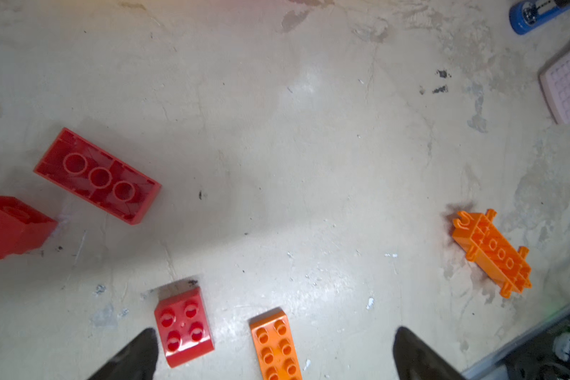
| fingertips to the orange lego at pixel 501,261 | 11.8 inches |
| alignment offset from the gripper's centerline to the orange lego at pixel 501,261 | 9.9 inches to the right; 3.3 inches down |
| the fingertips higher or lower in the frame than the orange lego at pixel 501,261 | lower |
